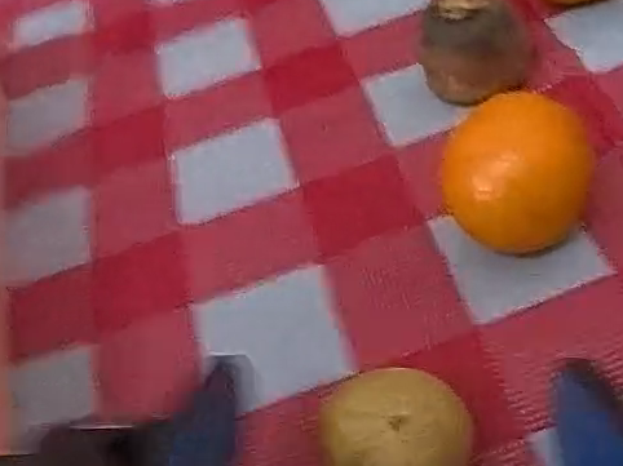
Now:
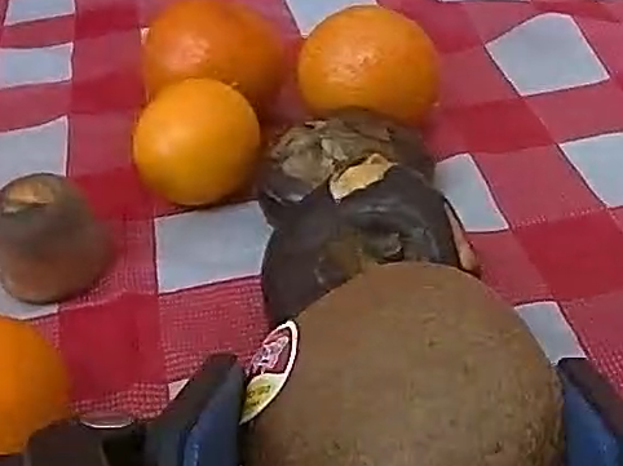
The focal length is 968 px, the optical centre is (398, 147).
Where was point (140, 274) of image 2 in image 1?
[564, 62]
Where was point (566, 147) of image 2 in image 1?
out of view
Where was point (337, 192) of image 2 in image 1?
out of view
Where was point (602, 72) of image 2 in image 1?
out of view
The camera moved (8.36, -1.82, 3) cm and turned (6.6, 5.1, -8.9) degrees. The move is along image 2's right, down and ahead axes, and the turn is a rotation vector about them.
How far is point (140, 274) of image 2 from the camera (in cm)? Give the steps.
In image 1: (564, 62)
Lens distortion: too large to triangulate
Estimated depth: about 22.5 cm
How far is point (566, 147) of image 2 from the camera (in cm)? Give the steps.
In image 1: out of view, so can't triangulate
Estimated depth: about 26.2 cm
